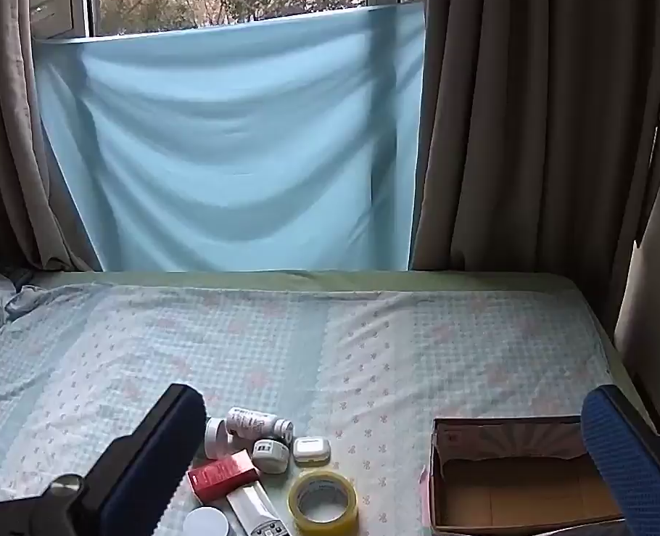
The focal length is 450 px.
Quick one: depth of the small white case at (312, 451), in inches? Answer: Approx. 25.9 in
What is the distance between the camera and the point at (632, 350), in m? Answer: Approx. 0.933 m
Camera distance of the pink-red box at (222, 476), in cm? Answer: Approx. 60.2 cm
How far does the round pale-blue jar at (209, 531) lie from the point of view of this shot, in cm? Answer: Approx. 52.2 cm
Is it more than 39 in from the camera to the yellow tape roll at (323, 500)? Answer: No
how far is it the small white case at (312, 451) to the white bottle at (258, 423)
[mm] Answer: Approx. 97 mm
